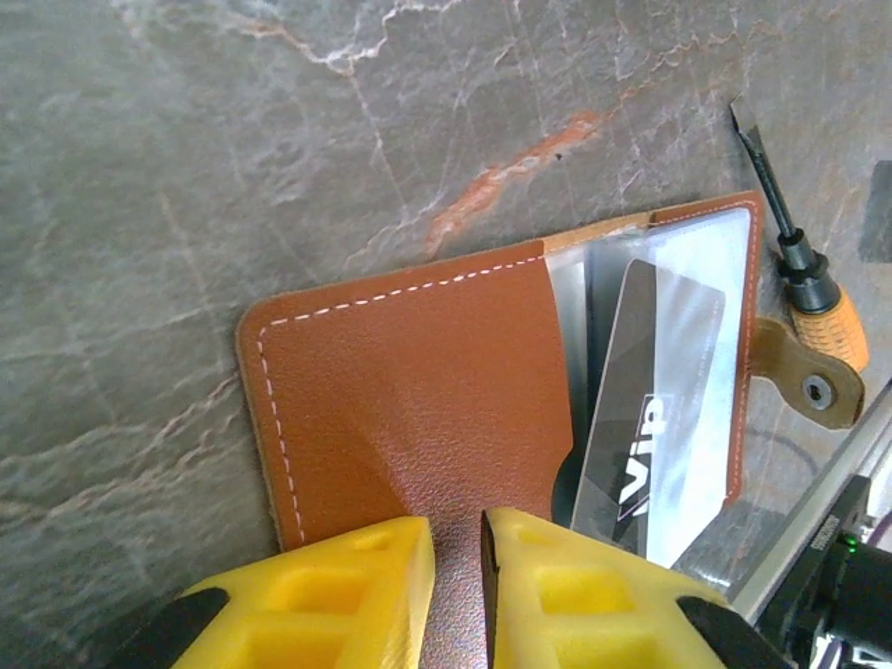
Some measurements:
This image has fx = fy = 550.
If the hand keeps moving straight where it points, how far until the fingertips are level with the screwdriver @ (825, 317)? Approx. 5.2 in.
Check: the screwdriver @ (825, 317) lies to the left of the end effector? no
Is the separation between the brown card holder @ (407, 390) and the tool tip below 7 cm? yes
